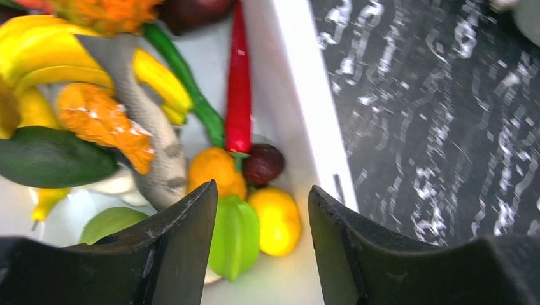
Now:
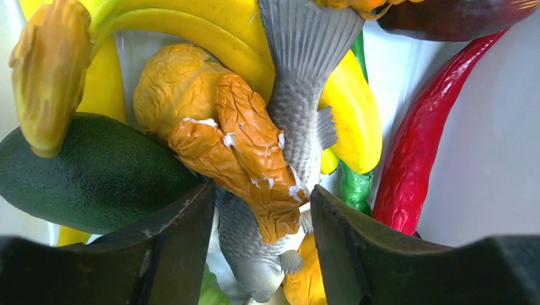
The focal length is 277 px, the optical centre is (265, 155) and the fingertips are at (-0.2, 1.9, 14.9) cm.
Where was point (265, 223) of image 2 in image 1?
[130, 156]
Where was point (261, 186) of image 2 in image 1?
[117, 133]
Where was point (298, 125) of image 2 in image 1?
[130, 96]
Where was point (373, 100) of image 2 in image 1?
[167, 70]
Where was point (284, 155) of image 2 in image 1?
[129, 115]
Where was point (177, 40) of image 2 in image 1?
[71, 81]
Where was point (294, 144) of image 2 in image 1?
[135, 107]
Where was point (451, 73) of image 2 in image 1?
[236, 42]
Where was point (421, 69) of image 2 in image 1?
[226, 47]
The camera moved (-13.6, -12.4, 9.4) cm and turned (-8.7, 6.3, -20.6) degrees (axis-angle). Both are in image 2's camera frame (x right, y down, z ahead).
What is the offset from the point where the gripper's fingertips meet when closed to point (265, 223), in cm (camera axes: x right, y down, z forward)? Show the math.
In image 1: (130, 156)
Lens distortion: small
Corrected for the turn = (130, 156) rotated by (8.7, -6.3, 20.6) degrees = (104, 55)
Parallax in y = 55 − 223 = -168 px
Pixels from centre = 55 − 155 = -100 px
Depth = (focal length × move down − pixels from centre × move ahead) / parallax = (277 × (-12.4) − (-100) × 9.4) / (-168) = (-3434.8 − (-940)) / (-168) = -2494.8 / (-168) = 14.9 cm
Right of the camera = (x − centre x) × depth / focal length = (265 − 265) × 14.9 / 277 = 0.0 cm
Down from the camera = (y − centre y) × depth / focal length = (223 − 155) × 14.9 / 277 = 3.7 cm
From the fingertips = (right, down, depth) − fingertips = (0.0, 3.7, 14.9) − (-0.2, 1.9, 14.9) = (0.2, 1.8, 0.0) cm
Between the fingers? maybe
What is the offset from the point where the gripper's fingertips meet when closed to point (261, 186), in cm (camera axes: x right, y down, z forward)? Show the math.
In image 1: (117, 133)
Lens distortion: small
Corrected for the turn = (117, 133) rotated by (8.7, -6.3, 20.6) degrees = (96, 25)
Parallax in x = 96 − 261 = -165 px
Pixels from centre = 96 − 265 = -169 px
Depth = (focal length × move right − pixels from centre × move ahead) / parallax = (277 × (-13.6) − (-169) × 9.4) / (-165) = (-3767.2 − (-1588.6)) / (-165) = -2178.6 / (-165) = 13.2 cm
Right of the camera = (x − centre x) × depth / focal length = (261 − 265) × 13.2 / 277 = -0.2 cm
Down from the camera = (y − centre y) × depth / focal length = (186 − 155) × 13.2 / 277 = 1.5 cm
From the fingertips = (right, down, depth) − fingertips = (-0.2, 1.5, 13.2) − (-0.2, 1.9, 14.9) = (0.0, -0.4, -1.7) cm
Between the fingers? maybe
